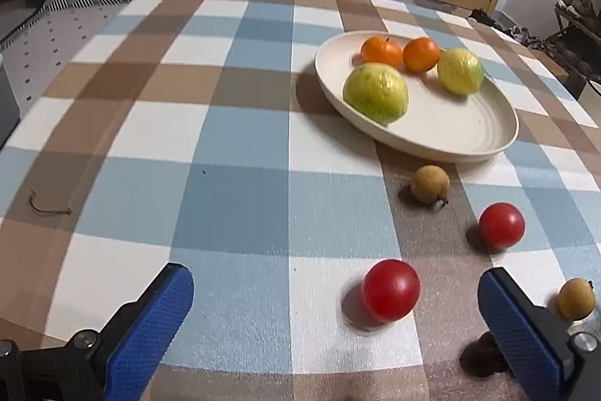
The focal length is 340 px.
- Width of the big yellow-green fruit @ column 376, row 89 please. (Unit: centimetres) A rough figure will do.
- ~5 cm.
- what depth is the plate @ column 441, row 126 at
(Unit: centimetres) A rough figure will do.
- ~29 cm.
- How far is the big yellow-green fruit @ column 376, row 89 from me, looking through this camera in centimetres? A rough figure will do.
- ~23 cm.
- How far away from the viewer does the small tan fruit @ column 576, row 300 sit in centimetres? A rough figure will do.
- ~16 cm.
